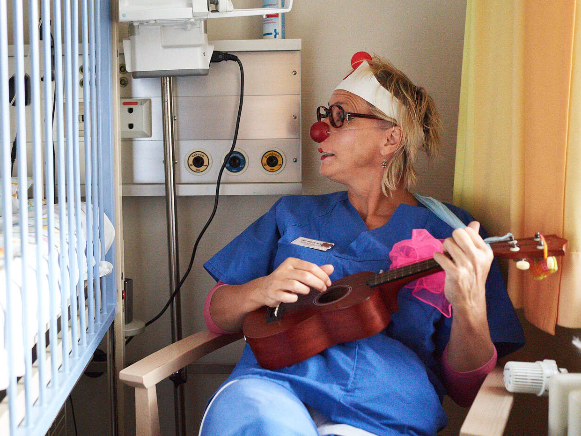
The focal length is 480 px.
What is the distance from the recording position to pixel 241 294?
1222mm

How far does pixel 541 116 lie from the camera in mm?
1035

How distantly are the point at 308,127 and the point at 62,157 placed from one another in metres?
0.96

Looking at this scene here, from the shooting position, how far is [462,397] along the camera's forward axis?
3.91 ft

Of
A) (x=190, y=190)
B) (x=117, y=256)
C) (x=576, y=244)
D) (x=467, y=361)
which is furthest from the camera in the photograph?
(x=190, y=190)

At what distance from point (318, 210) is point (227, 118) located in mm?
493

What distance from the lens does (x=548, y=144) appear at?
1.02 metres

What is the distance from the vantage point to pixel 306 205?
1.43 meters

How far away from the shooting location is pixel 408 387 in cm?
107

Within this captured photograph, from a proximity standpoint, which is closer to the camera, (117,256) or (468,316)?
(468,316)

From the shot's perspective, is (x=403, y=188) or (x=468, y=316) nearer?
(x=468, y=316)

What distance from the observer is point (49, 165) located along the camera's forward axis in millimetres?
869

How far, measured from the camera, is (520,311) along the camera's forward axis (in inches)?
55.9

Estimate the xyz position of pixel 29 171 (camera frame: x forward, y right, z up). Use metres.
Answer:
(1.72, -0.94, 0.17)

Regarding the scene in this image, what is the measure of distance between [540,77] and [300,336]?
765 mm

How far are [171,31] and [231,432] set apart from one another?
1.10m

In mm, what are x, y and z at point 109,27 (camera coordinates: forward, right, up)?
(1314, -495, 521)

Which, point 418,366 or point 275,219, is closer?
point 418,366

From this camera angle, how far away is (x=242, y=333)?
1.34 metres

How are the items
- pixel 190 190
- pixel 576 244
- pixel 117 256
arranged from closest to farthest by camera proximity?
pixel 576 244 → pixel 117 256 → pixel 190 190

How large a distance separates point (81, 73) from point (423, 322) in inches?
51.9

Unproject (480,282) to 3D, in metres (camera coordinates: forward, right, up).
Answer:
(0.98, 0.39, -0.13)

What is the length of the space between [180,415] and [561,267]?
4.29 ft
